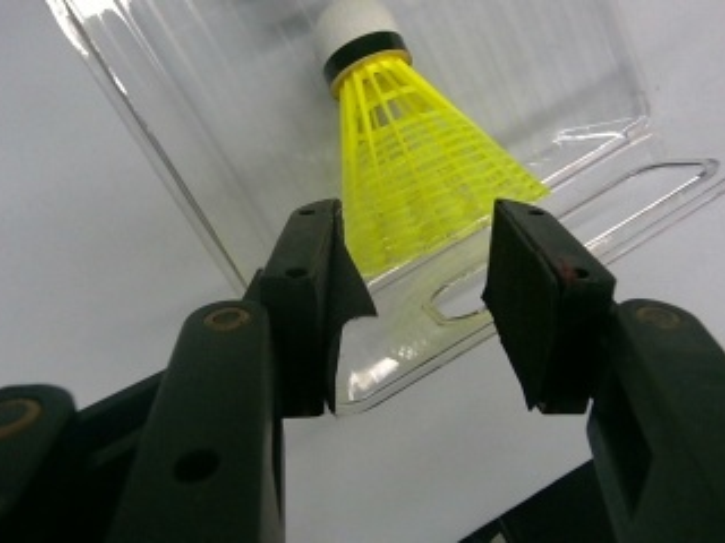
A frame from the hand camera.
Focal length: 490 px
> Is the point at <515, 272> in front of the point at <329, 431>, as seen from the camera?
Yes.
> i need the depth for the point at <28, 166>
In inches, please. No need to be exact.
6 inches.
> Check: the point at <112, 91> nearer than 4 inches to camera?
No.
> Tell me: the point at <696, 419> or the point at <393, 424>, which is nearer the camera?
The point at <696, 419>.
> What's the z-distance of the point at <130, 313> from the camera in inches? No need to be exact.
7 inches.
